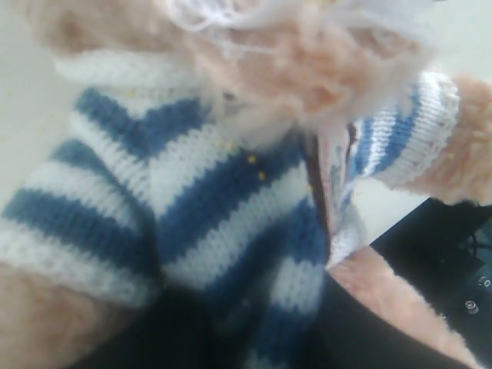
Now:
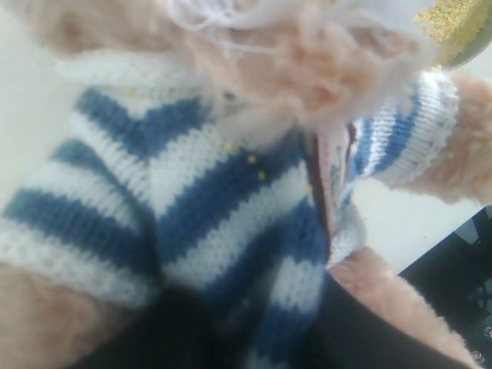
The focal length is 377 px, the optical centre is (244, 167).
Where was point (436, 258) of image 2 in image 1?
[431, 209]
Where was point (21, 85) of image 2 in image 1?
out of view
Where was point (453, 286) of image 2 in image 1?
[446, 236]
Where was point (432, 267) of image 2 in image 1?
[426, 218]
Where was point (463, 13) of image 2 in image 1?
out of view
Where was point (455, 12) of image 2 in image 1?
out of view
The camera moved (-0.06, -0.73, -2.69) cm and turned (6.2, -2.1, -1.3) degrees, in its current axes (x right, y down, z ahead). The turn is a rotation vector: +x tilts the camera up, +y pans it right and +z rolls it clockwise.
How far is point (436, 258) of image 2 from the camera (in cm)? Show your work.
In image 1: (431, 209)
Lens distortion: small
Without the rotation = (431, 209) rotated by (-6.2, 2.1, 1.3) degrees = (451, 257)
Disparity in x = 451 - 436 = 15 px
Pixels from centre = 451 - 244 = 207 px
Depth = (focal length * move right - pixels from centre * move ahead) / disparity = (377 * (-0.06) - 207 * (-2.69)) / 15 = (-22.62 - (-556.83)) / 15 = 534.21 / 15 = 35.6 cm
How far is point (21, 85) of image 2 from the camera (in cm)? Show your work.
In image 1: out of view, so can't triangulate
Estimated depth: about 16.8 cm
